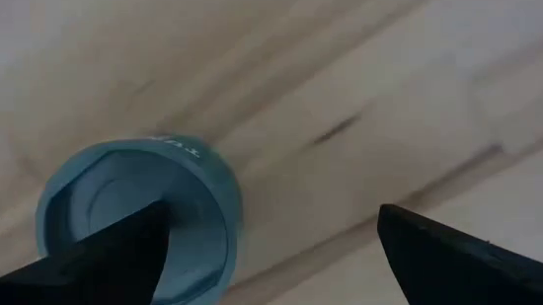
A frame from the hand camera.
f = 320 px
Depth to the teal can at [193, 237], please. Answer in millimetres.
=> 111 mm.
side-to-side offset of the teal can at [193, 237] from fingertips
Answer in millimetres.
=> Left: 31 mm.
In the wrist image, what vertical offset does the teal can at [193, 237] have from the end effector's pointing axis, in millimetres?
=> Down: 6 mm.
